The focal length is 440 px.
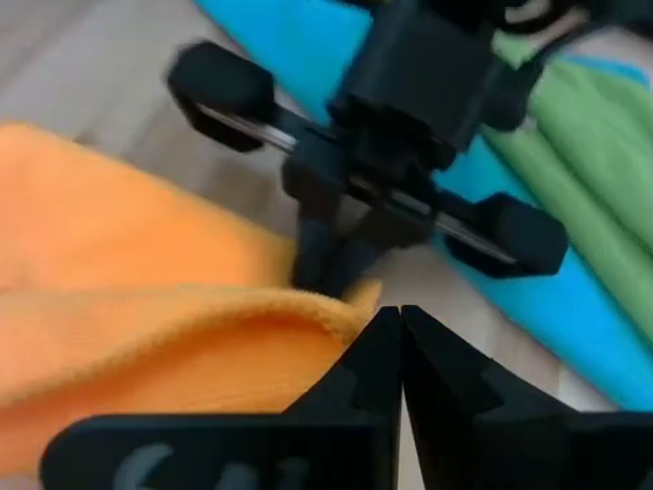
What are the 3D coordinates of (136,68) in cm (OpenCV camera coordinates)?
(-11.3, -10.5, 27.0)

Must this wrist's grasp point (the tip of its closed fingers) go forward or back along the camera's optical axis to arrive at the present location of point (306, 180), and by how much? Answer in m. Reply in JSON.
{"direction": "forward", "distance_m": 0.074}

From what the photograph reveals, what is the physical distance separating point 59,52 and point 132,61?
3.9 centimetres

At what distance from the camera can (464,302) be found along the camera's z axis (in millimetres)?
234

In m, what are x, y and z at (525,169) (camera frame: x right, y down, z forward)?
(0.129, -0.049, 0.276)

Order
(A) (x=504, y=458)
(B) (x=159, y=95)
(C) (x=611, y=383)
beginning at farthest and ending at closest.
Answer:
(B) (x=159, y=95)
(C) (x=611, y=383)
(A) (x=504, y=458)

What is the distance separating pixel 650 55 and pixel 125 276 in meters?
0.470

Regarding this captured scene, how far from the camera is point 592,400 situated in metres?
0.221

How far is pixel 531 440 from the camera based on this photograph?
0.040 m

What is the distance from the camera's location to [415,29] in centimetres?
14.5

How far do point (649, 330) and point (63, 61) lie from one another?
1.218 ft

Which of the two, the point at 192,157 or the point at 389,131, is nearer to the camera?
the point at 389,131

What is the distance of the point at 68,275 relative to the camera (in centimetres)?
19.1

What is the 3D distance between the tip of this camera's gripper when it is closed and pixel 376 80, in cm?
8.5

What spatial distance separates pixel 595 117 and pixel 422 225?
221 millimetres

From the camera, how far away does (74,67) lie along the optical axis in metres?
0.262

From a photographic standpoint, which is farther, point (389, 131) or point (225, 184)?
point (225, 184)

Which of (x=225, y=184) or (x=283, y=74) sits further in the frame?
(x=283, y=74)

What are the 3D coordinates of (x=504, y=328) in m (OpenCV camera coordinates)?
(0.096, 0.045, 0.231)

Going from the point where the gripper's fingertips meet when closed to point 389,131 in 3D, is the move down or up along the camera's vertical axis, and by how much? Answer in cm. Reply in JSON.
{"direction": "up", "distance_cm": 6.4}

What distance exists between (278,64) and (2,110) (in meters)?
0.153

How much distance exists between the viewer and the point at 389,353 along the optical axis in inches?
3.04

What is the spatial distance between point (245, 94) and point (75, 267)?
0.102 metres

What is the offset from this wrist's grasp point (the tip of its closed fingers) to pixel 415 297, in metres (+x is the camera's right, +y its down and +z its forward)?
(0.030, 0.008, 0.122)

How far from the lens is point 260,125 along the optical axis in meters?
0.196

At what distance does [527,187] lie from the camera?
0.279 meters

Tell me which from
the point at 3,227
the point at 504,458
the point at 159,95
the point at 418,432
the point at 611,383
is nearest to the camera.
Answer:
the point at 504,458
